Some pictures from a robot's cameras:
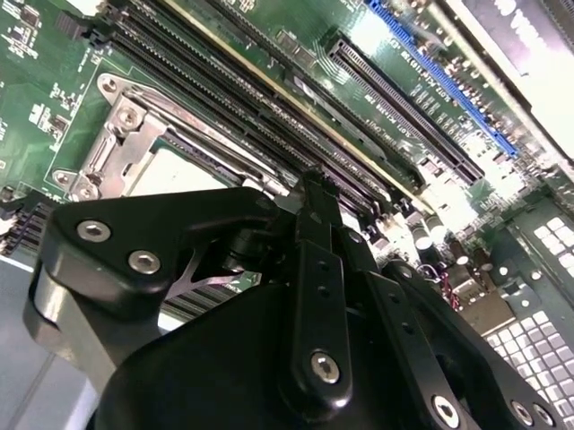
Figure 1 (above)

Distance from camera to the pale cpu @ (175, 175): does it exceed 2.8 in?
yes
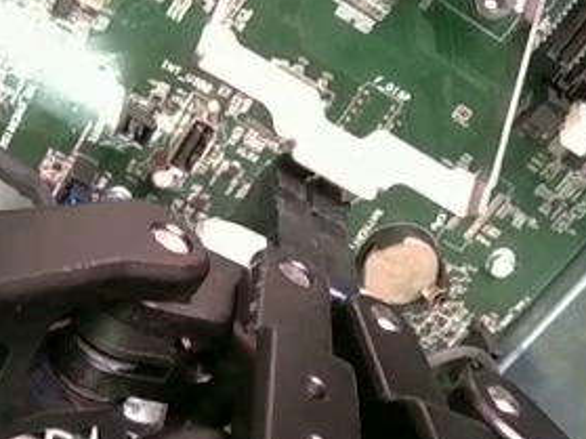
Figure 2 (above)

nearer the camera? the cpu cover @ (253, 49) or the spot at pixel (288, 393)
the spot at pixel (288, 393)
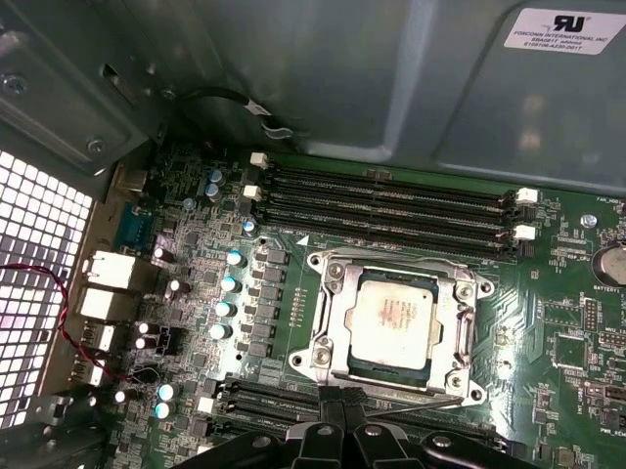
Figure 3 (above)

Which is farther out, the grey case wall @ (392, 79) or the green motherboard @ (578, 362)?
the green motherboard
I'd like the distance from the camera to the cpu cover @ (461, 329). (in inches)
7.9 in
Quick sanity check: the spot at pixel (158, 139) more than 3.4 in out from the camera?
yes
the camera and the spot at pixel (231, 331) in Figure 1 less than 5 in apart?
yes
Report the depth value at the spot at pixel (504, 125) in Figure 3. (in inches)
6.8 in
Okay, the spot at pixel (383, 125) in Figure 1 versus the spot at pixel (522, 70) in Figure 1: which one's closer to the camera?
the spot at pixel (522, 70) in Figure 1
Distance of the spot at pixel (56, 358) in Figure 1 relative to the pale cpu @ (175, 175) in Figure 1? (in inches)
4.4 in
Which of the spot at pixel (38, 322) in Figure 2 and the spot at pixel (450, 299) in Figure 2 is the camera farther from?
the spot at pixel (450, 299) in Figure 2
